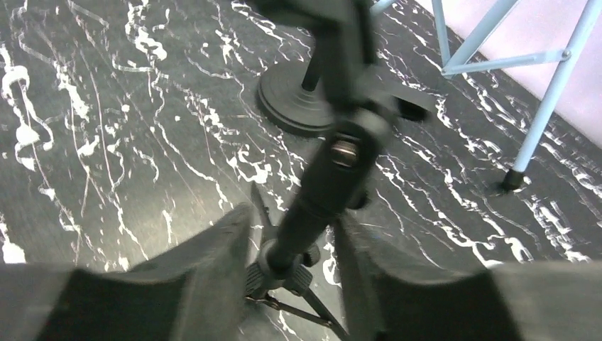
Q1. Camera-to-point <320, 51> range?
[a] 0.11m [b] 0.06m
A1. a

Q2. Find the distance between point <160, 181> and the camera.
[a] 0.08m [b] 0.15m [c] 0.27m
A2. c

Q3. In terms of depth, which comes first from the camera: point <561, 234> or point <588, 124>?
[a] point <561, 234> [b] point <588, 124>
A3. a

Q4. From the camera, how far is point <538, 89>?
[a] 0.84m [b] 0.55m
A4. b

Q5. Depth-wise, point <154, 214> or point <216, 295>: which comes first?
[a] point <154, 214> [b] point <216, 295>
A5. b

